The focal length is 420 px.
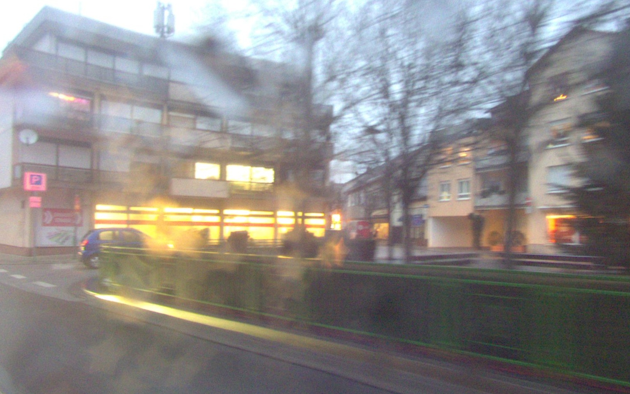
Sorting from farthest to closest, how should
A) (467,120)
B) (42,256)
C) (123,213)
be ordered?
(123,213), (42,256), (467,120)

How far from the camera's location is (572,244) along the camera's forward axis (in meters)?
11.6

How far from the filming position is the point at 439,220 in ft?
119

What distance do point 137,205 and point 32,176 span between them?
712 centimetres

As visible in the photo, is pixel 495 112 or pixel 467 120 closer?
pixel 495 112

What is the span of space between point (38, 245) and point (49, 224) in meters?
1.21

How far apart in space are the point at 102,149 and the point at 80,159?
138cm

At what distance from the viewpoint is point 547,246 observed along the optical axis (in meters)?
25.9

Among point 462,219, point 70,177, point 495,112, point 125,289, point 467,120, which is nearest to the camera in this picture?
point 495,112

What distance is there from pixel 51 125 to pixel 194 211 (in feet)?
31.2

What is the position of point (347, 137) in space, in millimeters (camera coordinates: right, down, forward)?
(891, -1553, 11504)

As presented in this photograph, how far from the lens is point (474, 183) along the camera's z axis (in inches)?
1260

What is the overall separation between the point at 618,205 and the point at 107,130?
83.4 feet

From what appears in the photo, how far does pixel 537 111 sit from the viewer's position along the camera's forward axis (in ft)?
22.5

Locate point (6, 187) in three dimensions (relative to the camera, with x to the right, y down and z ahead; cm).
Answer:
(-1666, -50, 2284)

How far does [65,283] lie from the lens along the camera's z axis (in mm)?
11466

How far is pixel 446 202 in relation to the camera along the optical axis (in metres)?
34.5

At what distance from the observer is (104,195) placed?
2545cm

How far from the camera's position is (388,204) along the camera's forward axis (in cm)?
3825

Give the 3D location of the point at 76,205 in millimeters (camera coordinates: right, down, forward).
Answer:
(-11757, 419, 20842)

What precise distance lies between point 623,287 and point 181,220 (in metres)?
27.0

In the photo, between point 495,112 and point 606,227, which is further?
point 606,227
